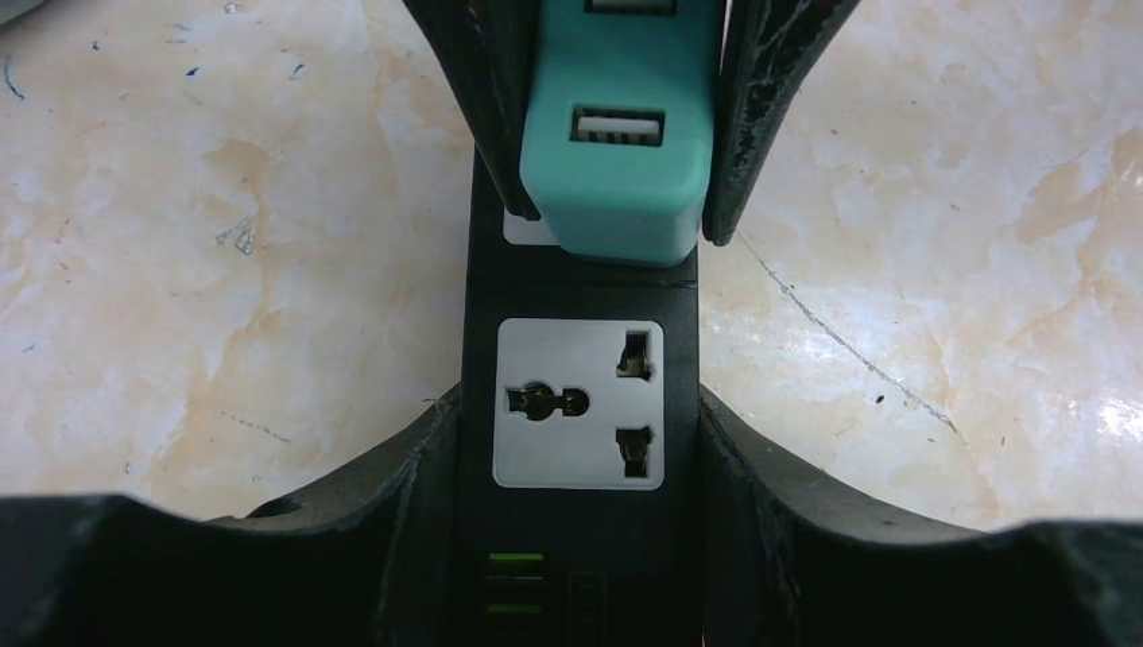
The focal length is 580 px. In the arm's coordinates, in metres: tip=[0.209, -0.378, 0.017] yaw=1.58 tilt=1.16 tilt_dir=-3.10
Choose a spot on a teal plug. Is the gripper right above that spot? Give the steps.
Teal plug: at (616, 151)
Where the gripper would land: (580, 399)
Gap right in the picture ≈ 0.010 m
Gap up in the picture ≈ 0.018 m
Picture right, in the arm's axes = (cos(yaw), sin(yaw)) = (cos(1.58), sin(1.58)) = (-0.009, 1.000)
Picture up, in the arm's axes = (-sin(yaw), cos(yaw)) = (-1.000, -0.009)
Move = gap right * picture right + gap up * picture up = 0.010 * (-0.009, 1.000) + 0.018 * (-1.000, -0.009) = (-0.018, 0.010) m
Goal = tip + move = (0.209, -0.378) + (-0.018, 0.010) = (0.191, -0.368) m
Length of the move = sqrt((-0.018)^2 + 0.010^2) = 0.021 m
Lined up (within 0.02 m)? 0.021 >= 0.02, so no
